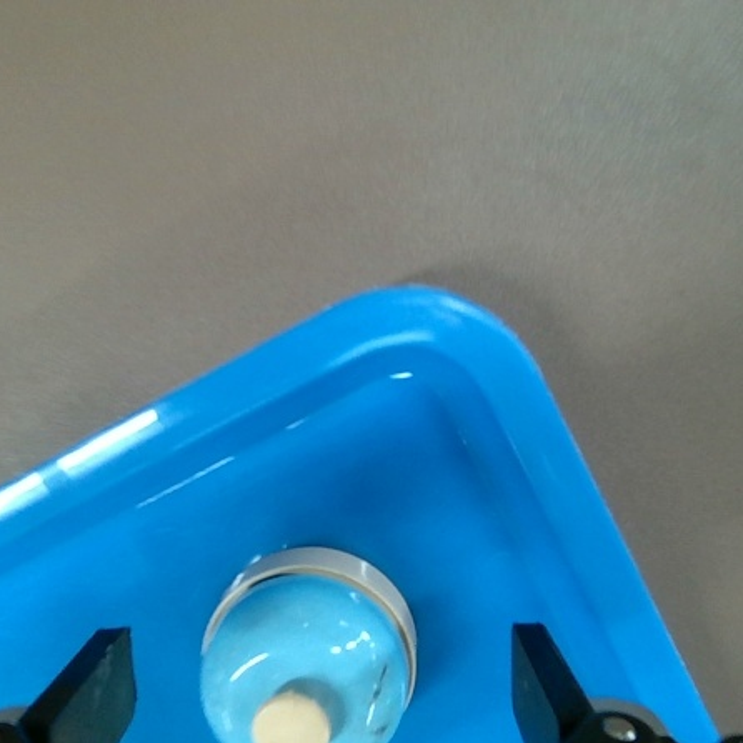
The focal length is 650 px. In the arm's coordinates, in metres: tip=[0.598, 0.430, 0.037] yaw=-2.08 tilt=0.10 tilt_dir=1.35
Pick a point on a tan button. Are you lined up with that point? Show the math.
Tan button: at (290, 725)
Going straight down, the gripper lands at: (324, 626)
Gap right in the image ≈ -0.007 m
Gap up in the image ≈ -0.020 m
Image right, in the arm's axes = (cos(yaw), sin(yaw)) = (cos(-2.08), sin(-2.08)) = (-0.487, -0.873)
Image up, in the arm's axes = (-sin(yaw), cos(yaw)) = (0.873, -0.487)
Move = gap right × image right + gap up × image up = -0.007 × (-0.487, -0.873) + (-0.020) × (0.873, -0.487) = (-0.014, 0.016) m
Goal = tip + move = (0.598, 0.430) + (-0.014, 0.016) = (0.584, 0.446) m
Length of the move = √((-0.014)² + 0.016²) = 0.021 m
Lined up (within 0.02 m)? 0.021 ≥ 0.02, so no
